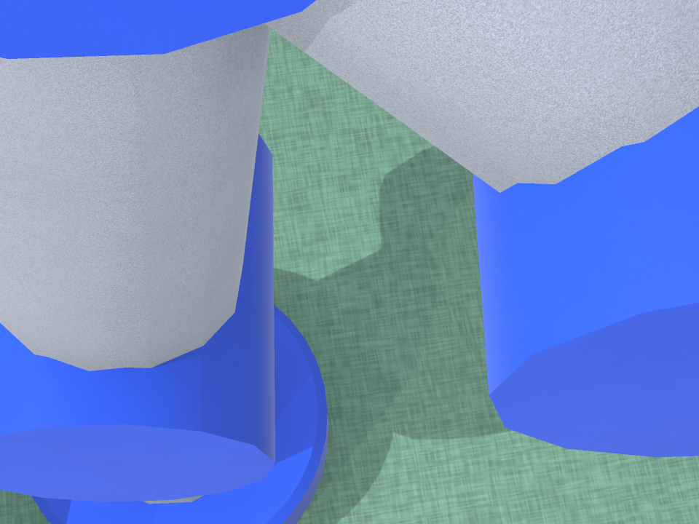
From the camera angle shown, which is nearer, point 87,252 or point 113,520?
point 87,252

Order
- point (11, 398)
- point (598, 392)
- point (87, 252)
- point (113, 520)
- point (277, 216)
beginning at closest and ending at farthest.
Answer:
point (598, 392) < point (87, 252) < point (11, 398) < point (113, 520) < point (277, 216)

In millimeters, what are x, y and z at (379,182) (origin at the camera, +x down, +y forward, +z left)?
(-39, 637, -15)

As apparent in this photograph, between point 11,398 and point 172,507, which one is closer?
point 11,398

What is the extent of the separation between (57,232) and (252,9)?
12.1 centimetres

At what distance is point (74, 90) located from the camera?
23.1 centimetres

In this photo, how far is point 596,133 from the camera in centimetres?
20.1

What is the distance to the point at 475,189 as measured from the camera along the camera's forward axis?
243 mm

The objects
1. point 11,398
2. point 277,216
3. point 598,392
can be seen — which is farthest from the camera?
point 277,216

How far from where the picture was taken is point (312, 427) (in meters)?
0.55

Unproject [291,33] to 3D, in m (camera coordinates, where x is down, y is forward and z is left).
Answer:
(-0.035, 0.199, 0.009)

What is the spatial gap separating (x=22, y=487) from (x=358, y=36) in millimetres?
292

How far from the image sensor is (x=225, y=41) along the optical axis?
0.24 meters

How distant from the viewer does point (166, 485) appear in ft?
1.45

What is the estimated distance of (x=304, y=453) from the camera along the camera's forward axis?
0.55 m

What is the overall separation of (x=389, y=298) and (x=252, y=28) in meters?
0.37

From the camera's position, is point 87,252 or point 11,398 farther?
point 11,398

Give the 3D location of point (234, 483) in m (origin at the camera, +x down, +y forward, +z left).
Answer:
(0.075, 0.441, 0.039)

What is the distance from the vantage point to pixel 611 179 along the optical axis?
0.20m

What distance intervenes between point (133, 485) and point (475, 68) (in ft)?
0.93

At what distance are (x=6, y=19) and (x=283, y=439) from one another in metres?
0.39

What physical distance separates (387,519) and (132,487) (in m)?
0.16

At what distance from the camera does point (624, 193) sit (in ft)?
0.66
